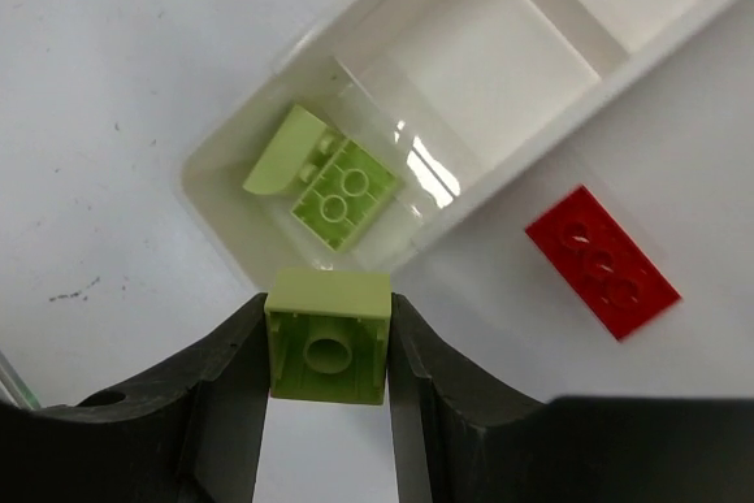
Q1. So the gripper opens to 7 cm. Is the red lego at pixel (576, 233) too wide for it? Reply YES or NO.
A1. NO

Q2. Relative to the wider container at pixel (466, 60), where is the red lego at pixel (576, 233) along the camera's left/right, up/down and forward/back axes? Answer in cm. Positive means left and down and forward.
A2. -4.3, 8.3, -2.3

